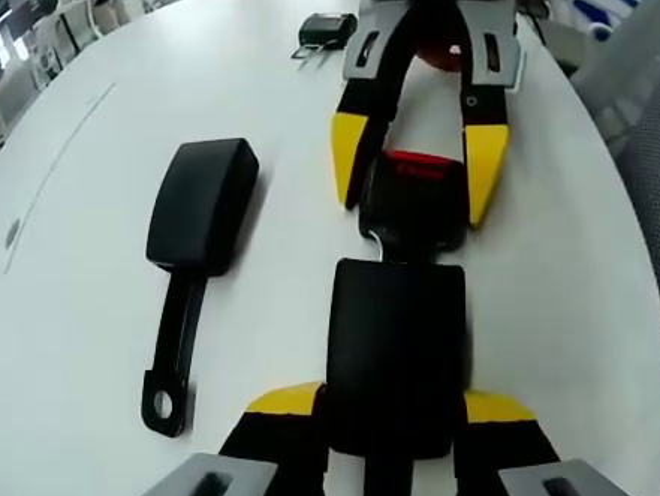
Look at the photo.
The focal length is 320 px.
[INFO] the spot at pixel (175, 122) distance to camera: 23.8 centimeters
[INFO] measured depth of the spot at pixel (386, 274): 10.9 centimeters
[INFO] estimated depth of the spot at pixel (475, 207): 13.4 centimeters
[INFO] lens-to-spot at pixel (567, 182) distance: 15.5 centimeters
[INFO] the spot at pixel (153, 450) distance from viewpoint: 12.1 centimeters
[INFO] depth at the spot at pixel (279, 50): 27.2 centimeters
